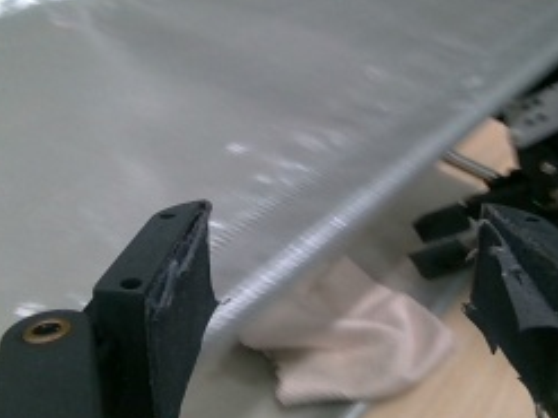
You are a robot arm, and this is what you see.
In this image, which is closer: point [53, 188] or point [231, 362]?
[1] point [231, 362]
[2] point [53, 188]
[2] point [53, 188]
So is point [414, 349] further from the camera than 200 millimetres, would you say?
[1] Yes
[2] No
[1] Yes
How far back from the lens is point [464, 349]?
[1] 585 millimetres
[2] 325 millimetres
[2] 325 millimetres
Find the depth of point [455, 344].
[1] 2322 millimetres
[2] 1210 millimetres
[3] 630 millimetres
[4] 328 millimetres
[4] 328 millimetres
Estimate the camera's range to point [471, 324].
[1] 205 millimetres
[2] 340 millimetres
[2] 340 millimetres
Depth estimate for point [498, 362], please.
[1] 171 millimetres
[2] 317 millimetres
[2] 317 millimetres
